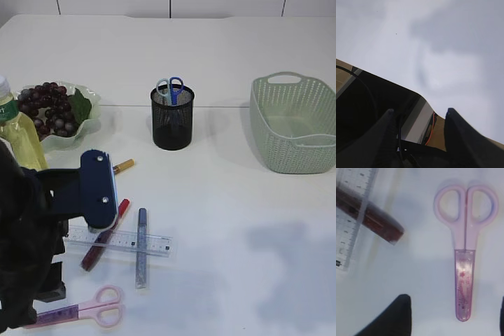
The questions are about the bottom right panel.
**How far is it from the fingertips to the red glue pen at (346, 202)?**
~14.6 cm

**Need depth of the pink scissors at (464, 252) from the camera.**
~21.1 cm

**Which way is the pink scissors at (464, 252) from the fingertips, left or right, and how far?**
right: 0.9 cm

